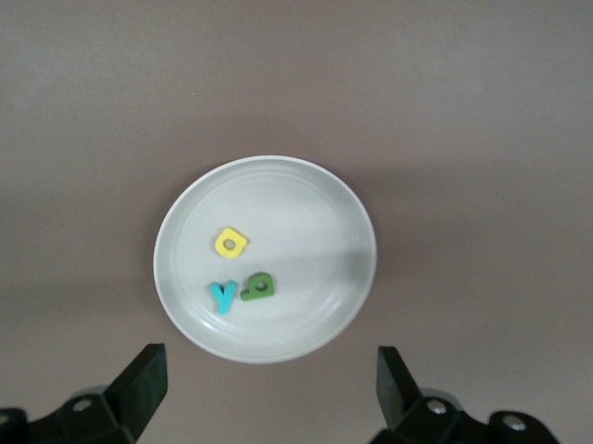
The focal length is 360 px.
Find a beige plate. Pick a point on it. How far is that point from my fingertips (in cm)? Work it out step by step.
Where the fingertips would meet: pixel (275, 353), depth ≈ 16.4 cm
Beige plate: pixel (315, 199), depth ≈ 32.5 cm
Forward = object depth - fingertip depth = 32.5 - 16.4 = 16.1 cm
Right of the fingertips ≈ 2.6 cm
Down from the fingertips ≈ -8.2 cm
Straight-line distance = √(forward² + right² + down²) = √(16.1² + 2.6² + (-8.2)²) = 18.3 cm
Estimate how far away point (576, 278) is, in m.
0.413
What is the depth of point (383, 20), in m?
0.304
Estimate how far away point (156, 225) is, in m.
0.319
